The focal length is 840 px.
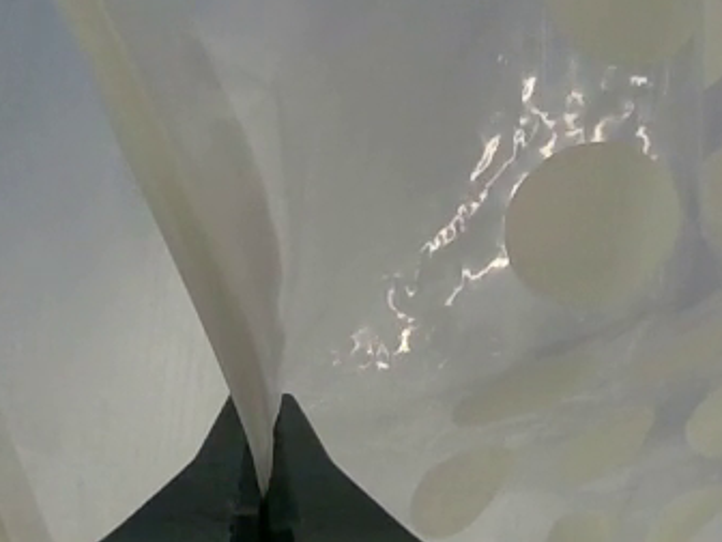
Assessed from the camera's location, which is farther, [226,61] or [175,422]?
[175,422]

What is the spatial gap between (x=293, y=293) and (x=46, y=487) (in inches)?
5.53

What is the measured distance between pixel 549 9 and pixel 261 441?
22.4cm

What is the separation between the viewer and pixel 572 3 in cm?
29.3

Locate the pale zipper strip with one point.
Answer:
[190,186]

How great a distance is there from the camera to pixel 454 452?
0.31 m

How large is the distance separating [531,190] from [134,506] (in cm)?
20.2

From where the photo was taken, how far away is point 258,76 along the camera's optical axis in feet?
1.00

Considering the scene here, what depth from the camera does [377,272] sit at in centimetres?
30.8

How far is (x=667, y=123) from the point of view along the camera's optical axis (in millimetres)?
295

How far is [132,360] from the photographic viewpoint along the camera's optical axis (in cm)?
33.1

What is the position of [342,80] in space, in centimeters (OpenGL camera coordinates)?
(-0.7, 6.7, -30.2)

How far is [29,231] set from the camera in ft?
1.06

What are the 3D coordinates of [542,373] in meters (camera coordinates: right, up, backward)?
(0.064, -0.037, -0.310)

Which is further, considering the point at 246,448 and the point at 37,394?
the point at 37,394

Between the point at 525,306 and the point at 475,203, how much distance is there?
0.04m

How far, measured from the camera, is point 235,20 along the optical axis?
30.2cm

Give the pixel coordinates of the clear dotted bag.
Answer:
(609,207)
